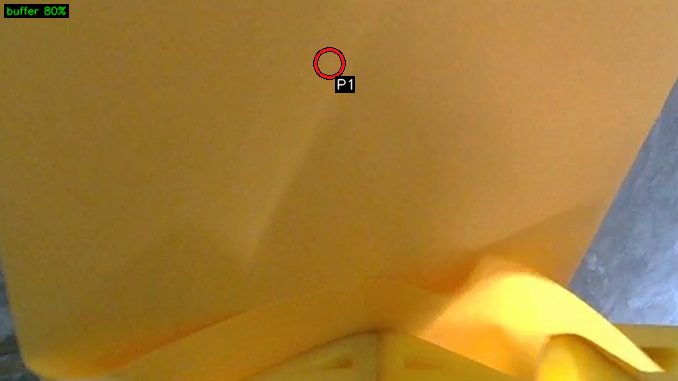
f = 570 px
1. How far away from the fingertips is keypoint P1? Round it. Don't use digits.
Six centimetres.
